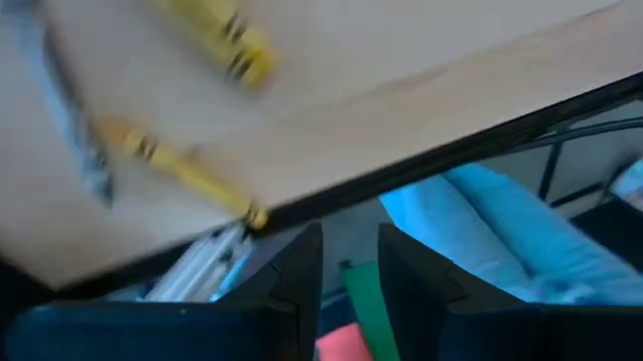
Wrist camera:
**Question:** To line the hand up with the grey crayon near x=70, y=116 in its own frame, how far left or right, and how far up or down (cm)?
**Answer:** Move 11.0 cm to the left and 3.7 cm up.

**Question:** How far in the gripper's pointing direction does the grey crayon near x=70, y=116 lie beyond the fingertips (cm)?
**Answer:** The grey crayon near x=70, y=116 is 3.1 cm ahead.

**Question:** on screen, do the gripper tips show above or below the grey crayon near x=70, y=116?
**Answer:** The gripper tips appear below the grey crayon near x=70, y=116 in the image.

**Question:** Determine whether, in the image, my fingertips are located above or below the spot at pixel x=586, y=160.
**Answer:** In the image, the fingertips are below the spot at pixel x=586, y=160.

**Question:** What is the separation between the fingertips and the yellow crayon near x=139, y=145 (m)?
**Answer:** roughly 0.103 m

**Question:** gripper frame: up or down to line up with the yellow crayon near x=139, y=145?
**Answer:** Go up.

